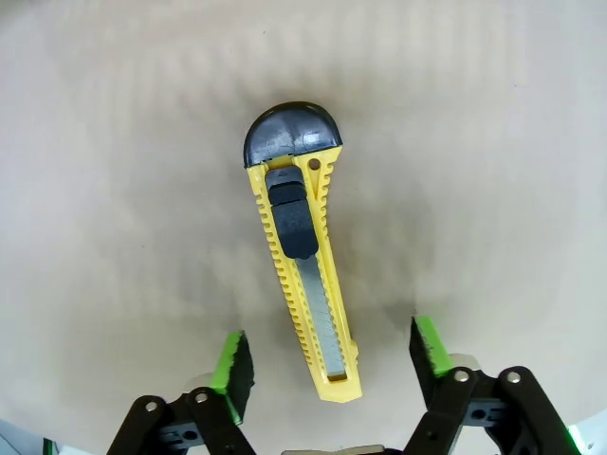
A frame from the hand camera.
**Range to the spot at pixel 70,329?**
17.5 cm.

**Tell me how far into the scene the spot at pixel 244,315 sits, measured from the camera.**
15.9 cm.

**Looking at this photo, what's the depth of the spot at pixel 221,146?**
13.3 cm.

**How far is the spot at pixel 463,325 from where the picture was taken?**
15.4 cm.

